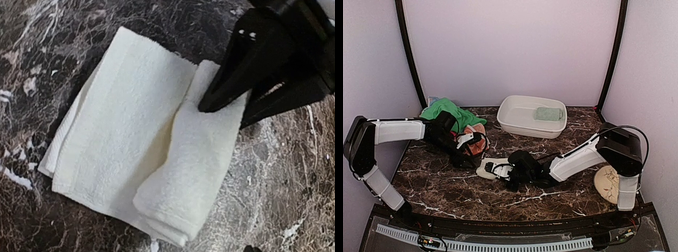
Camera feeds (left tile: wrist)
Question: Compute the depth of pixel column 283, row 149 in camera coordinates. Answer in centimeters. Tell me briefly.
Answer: Looks like 21.4 cm.

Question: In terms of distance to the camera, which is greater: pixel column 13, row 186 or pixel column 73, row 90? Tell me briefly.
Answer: Pixel column 73, row 90 is more distant.

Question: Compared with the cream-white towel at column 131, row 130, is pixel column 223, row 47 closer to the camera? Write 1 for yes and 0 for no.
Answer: 0

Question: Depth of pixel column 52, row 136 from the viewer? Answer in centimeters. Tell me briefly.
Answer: About 17.1 cm.

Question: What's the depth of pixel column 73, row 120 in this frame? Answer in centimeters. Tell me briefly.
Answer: I'd say 16.0 cm.

